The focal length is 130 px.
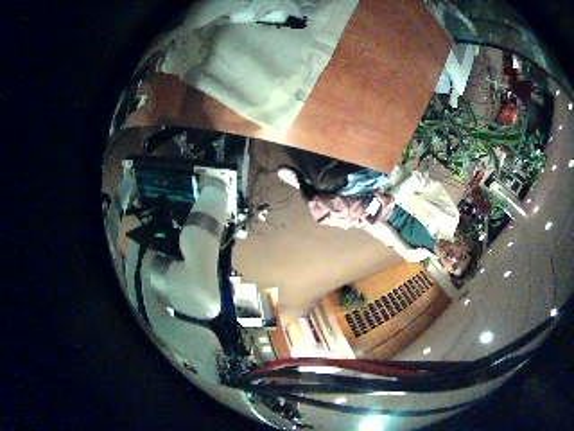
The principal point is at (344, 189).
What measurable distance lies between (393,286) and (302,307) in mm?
3386

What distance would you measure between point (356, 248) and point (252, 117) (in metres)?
2.731

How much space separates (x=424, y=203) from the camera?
705 mm

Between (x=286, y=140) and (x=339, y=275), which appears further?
(x=339, y=275)

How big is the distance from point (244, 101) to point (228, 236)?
0.632 metres

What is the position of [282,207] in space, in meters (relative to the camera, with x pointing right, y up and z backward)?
(-0.638, -0.182, -1.307)

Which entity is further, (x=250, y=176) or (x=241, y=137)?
(x=250, y=176)

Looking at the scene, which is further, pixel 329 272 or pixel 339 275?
pixel 339 275

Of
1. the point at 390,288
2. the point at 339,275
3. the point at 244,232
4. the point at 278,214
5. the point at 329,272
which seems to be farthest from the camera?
the point at 390,288

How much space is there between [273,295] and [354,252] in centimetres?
223.6

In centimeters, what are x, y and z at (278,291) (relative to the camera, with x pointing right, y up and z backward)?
(-150.2, -233.8, -242.0)

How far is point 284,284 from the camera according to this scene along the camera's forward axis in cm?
230.6

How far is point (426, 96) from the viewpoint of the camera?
33.7cm

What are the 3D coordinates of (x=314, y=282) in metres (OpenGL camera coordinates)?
(-0.710, -2.227, -2.789)

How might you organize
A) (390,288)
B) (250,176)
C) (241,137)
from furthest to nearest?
(390,288) → (250,176) → (241,137)

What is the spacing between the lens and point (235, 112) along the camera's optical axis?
193 mm

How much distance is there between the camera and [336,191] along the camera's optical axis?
62.5cm

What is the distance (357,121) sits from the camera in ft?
1.023

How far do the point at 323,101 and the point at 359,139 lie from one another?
0.134m

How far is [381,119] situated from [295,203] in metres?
1.239

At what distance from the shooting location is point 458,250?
1.845 ft

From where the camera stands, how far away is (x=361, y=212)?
2.092 ft

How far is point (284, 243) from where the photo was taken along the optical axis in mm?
1626
